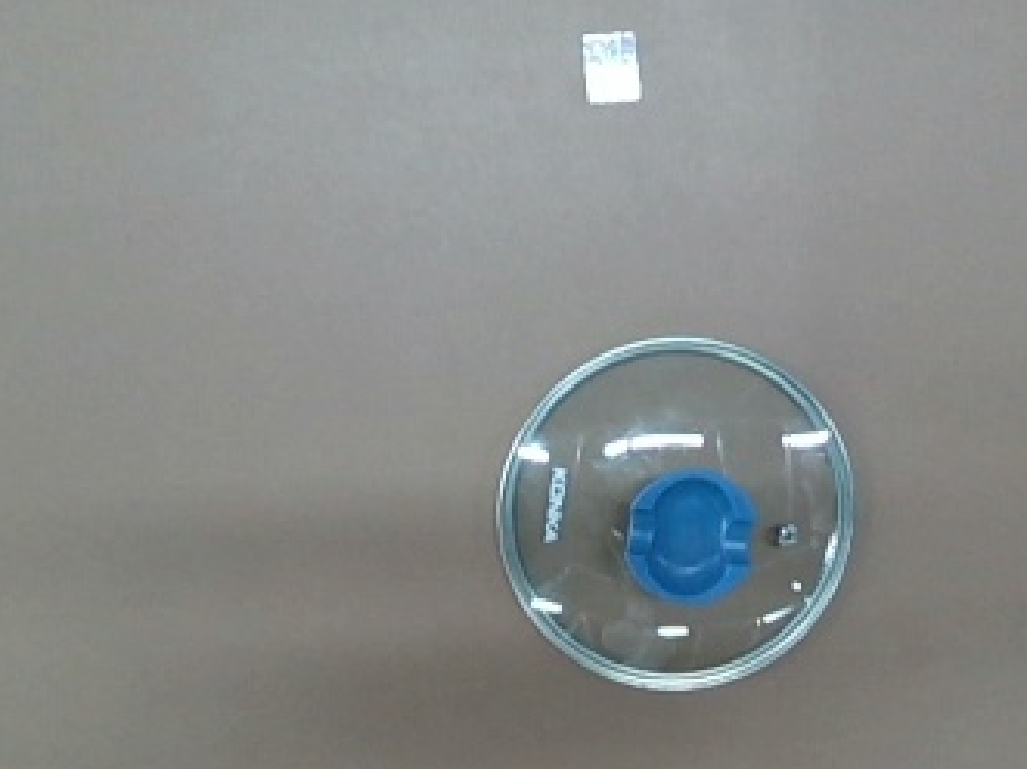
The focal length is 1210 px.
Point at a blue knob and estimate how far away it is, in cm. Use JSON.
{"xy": [690, 541], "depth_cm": 54.1}
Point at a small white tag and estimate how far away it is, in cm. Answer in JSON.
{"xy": [612, 82], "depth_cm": 55.7}
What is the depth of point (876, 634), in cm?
59.4
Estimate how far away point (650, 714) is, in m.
0.595
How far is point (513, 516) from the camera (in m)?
0.580
